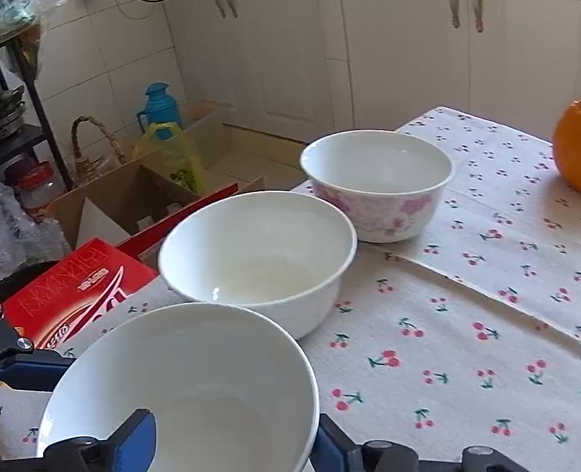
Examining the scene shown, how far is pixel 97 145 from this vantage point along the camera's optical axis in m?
1.61

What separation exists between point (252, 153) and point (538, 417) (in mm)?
1655

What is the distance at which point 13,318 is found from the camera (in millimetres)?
534

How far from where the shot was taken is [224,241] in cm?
30.0

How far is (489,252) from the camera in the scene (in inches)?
12.66

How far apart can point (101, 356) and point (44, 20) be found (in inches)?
48.90

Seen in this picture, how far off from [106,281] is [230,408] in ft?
1.49

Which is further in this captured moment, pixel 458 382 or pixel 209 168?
pixel 209 168

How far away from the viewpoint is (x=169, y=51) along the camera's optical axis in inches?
69.28

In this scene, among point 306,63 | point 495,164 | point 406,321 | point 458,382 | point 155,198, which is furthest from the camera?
point 306,63

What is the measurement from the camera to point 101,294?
541 millimetres

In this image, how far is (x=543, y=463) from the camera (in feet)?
0.61

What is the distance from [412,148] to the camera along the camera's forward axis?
1.182 feet

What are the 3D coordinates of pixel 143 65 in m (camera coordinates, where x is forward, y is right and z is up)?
(1.698, -0.561, 0.706)

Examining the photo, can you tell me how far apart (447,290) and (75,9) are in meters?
1.67

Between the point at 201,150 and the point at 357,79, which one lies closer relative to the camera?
the point at 357,79

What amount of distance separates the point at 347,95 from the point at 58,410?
1.33 meters

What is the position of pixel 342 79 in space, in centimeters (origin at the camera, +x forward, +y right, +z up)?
(133.6, 16.4, 47.5)

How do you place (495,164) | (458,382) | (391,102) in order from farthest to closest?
(391,102), (495,164), (458,382)

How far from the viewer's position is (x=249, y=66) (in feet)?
5.15

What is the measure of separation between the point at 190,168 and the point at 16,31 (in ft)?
2.09

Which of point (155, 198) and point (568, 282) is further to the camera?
point (155, 198)

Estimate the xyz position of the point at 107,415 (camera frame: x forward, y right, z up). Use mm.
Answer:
(156, -70, -67)
